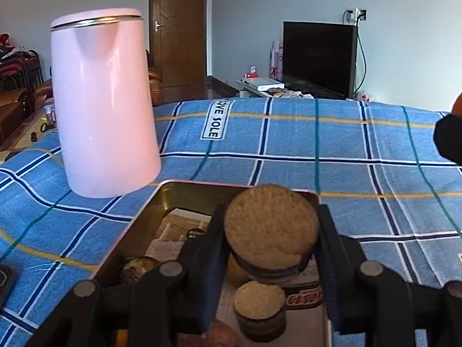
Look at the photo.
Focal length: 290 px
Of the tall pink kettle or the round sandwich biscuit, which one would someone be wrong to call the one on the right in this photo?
the tall pink kettle
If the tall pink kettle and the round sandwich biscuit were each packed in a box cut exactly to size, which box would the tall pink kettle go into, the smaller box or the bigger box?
the bigger box
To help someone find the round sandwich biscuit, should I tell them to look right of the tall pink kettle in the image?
yes
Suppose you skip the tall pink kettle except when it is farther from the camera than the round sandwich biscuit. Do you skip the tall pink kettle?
no
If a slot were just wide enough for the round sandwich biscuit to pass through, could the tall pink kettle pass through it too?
no
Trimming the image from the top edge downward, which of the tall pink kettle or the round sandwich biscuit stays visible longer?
the round sandwich biscuit
